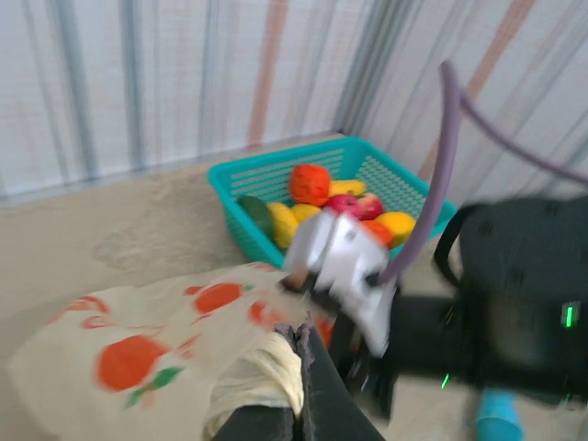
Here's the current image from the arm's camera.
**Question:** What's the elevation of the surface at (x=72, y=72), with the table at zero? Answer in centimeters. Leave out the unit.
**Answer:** 17

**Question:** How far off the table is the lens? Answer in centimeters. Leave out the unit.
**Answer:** 42

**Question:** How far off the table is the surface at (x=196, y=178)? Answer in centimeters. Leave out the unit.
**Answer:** 0

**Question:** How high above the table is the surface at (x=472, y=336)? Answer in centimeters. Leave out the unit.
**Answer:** 26

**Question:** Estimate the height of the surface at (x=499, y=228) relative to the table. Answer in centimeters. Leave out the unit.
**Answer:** 33

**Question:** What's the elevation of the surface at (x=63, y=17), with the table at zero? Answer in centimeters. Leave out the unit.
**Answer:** 25

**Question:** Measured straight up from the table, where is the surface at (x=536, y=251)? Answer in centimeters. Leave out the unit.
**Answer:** 34

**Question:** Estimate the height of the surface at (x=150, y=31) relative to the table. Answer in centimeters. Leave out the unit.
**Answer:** 23

